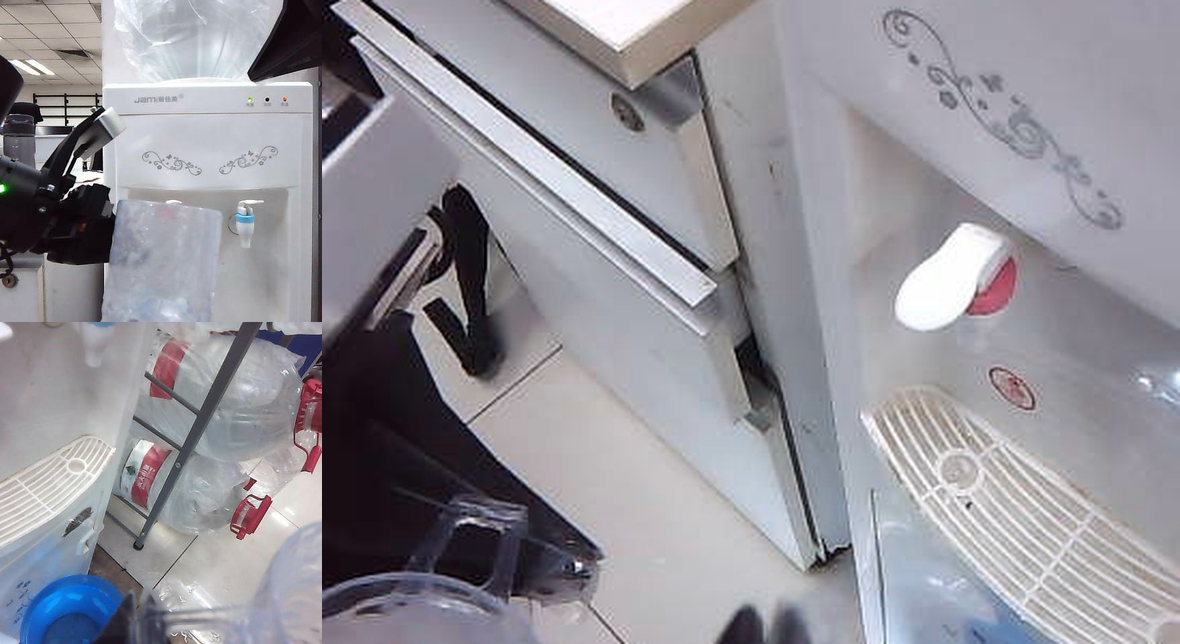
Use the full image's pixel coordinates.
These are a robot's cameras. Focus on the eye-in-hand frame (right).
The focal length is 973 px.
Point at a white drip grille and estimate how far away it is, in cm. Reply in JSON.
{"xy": [1073, 557], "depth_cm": 45.4}
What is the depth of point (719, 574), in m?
1.07
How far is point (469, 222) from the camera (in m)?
1.24
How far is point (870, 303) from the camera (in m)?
0.42
